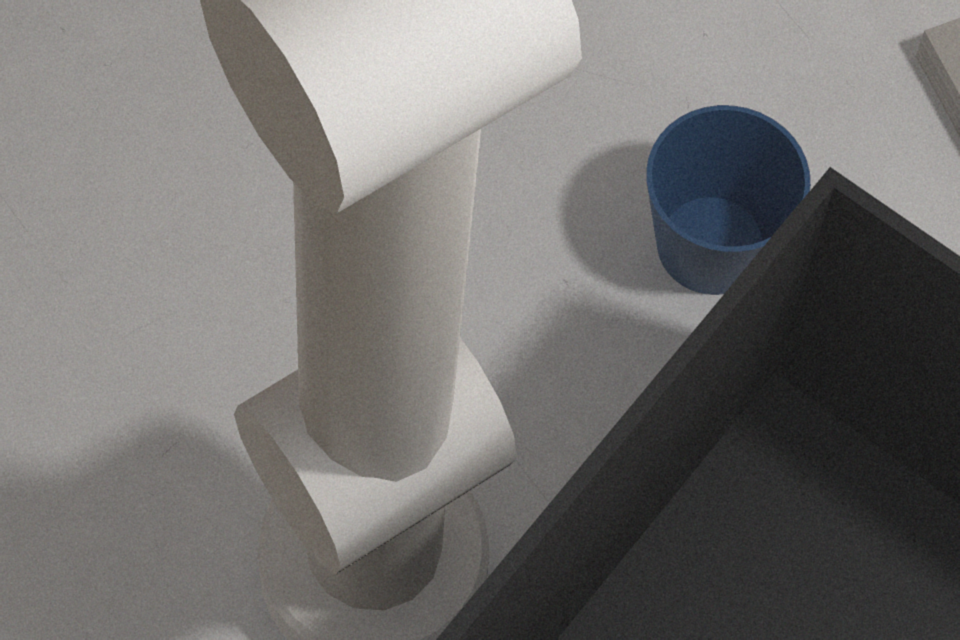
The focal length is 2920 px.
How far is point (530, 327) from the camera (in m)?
1.568
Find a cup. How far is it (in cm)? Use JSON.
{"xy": [721, 192], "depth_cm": 159.5}
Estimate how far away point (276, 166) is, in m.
1.602
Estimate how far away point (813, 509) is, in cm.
152.7
